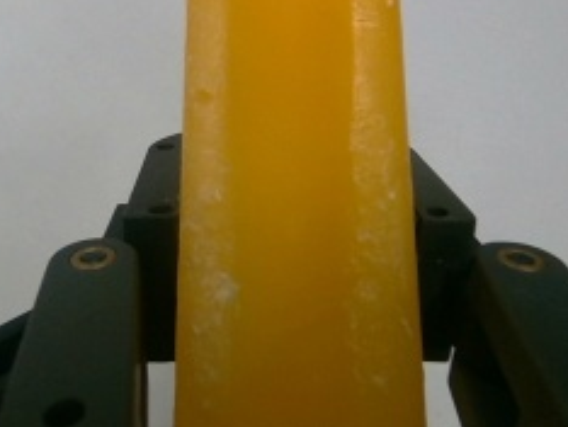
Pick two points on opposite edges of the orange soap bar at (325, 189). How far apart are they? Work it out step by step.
True size ≈ 3.3 cm
Opposite edges: (183, 189), (411, 189)
Apparent size = 411 - 183 = 228 px
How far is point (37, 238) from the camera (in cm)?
19.6
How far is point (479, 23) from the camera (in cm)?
24.6
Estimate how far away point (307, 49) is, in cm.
7.7
